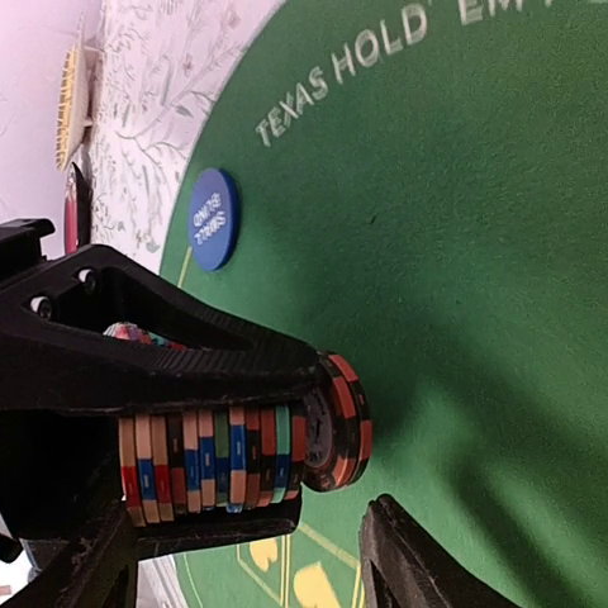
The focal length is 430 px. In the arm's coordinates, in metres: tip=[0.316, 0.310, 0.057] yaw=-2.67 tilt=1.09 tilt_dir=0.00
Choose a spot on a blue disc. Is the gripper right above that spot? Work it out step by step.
Blue disc: at (213, 218)
Spot straight below the gripper: (383, 475)
Offset right in the image ≈ -0.095 m
Offset up in the image ≈ 0.088 m
Image right, in the arm's axes = (cos(yaw), sin(yaw)) = (cos(-2.67), sin(-2.67)) = (-0.891, -0.454)
Image up, in the arm's axes = (-sin(yaw), cos(yaw)) = (0.454, -0.891)
Move = offset right × image right + offset up × image up = -0.095 × (-0.891, -0.454) + 0.088 × (0.454, -0.891) = (0.125, -0.035) m
Target = tip + move = (0.316, 0.310) + (0.125, -0.035) = (0.441, 0.275) m
Distance to move = √(0.125² + (-0.035)²) = 0.130 m
Lined up (within 0.02 m)? 0.130 ≥ 0.02, so no
